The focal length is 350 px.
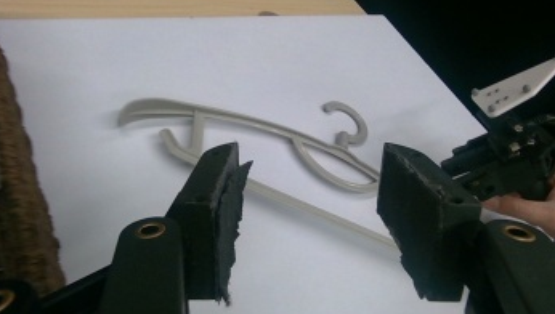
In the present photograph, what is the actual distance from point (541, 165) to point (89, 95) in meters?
0.41

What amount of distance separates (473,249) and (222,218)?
55mm

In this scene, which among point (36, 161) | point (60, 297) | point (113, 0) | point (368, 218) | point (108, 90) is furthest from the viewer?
point (113, 0)

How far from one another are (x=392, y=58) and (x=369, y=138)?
202 millimetres

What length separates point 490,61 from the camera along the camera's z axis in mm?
1159

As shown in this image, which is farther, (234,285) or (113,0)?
(113,0)

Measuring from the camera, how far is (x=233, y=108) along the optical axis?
37.1 cm

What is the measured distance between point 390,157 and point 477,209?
29mm

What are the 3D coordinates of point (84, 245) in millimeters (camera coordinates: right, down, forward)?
(-135, 62, 244)

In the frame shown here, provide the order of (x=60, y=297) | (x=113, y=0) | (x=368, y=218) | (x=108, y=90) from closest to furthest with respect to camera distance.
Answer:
1. (x=60, y=297)
2. (x=108, y=90)
3. (x=368, y=218)
4. (x=113, y=0)

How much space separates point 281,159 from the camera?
0.36 meters

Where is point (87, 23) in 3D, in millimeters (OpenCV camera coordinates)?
(-197, -139, 357)

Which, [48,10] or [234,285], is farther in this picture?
[48,10]

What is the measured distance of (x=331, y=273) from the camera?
0.31 metres

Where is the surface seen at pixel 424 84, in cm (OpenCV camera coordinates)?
(23.7, -11.8, 55.7)

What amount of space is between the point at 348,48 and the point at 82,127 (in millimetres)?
385

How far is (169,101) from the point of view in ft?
1.07

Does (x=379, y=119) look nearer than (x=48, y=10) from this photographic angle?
No

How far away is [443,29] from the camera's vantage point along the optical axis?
1291mm

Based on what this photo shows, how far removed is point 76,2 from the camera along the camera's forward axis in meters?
0.40

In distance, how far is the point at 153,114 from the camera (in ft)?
1.05

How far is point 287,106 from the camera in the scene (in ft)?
1.33

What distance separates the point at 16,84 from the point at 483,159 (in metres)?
0.44
